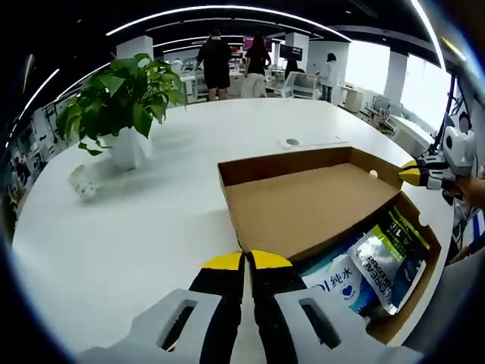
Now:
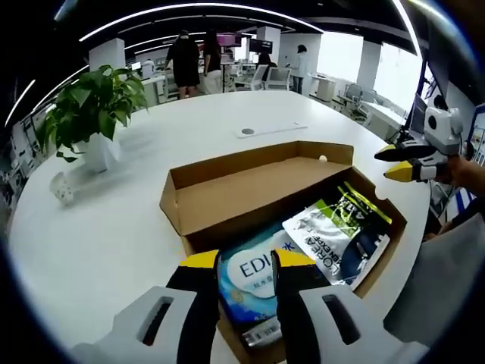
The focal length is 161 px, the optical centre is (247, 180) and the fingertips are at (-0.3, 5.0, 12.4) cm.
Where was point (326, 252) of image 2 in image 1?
[381, 278]
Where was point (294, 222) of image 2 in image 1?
[356, 248]
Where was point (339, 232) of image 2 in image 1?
[390, 257]
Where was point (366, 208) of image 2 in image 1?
[410, 234]
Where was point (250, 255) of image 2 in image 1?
[313, 281]
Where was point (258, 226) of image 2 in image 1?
[320, 252]
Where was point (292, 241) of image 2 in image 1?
[352, 267]
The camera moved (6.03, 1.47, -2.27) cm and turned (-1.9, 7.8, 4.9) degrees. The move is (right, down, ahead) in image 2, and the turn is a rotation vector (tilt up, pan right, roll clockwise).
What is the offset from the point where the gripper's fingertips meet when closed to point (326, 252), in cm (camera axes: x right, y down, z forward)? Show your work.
Same point in image 1: (381, 278)
Lens distortion: too large to triangulate
Depth by eye: about 16.0 cm
Right of the camera: about 9.3 cm
Down from the camera: about 8.5 cm
From the fingertips = (right, down, depth) - fingertips = (9.3, 8.5, 16.0) - (-0.3, 5.0, 12.4) = (9.6, 3.5, 3.6) cm
If I closed now, would that point be between the fingertips? no
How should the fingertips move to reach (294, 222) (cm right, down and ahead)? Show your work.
Same point in image 1: (356, 248)
Lens distortion: too large to triangulate
Depth by eye: about 19.4 cm
Right of the camera: about 5.9 cm
Down from the camera: about 5.3 cm
From the fingertips = (right, down, depth) - fingertips = (5.9, 5.3, 19.4) - (-0.3, 5.0, 12.4) = (6.2, 0.3, 7.0) cm
If I closed now, would that point be between the fingertips? no
